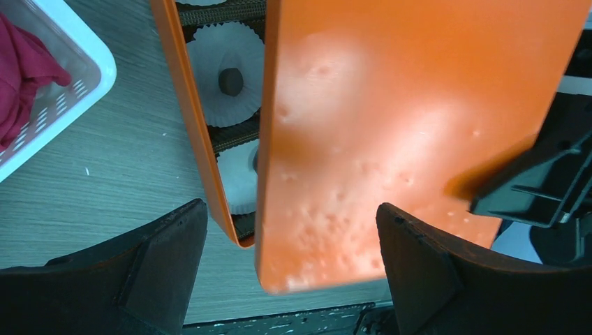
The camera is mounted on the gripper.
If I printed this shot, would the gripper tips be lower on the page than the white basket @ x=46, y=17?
Yes.
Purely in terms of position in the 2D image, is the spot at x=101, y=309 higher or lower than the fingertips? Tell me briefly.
The spot at x=101, y=309 is lower in the 2D image.
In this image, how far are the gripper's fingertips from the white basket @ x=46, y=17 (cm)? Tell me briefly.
16.7 cm, roughly.
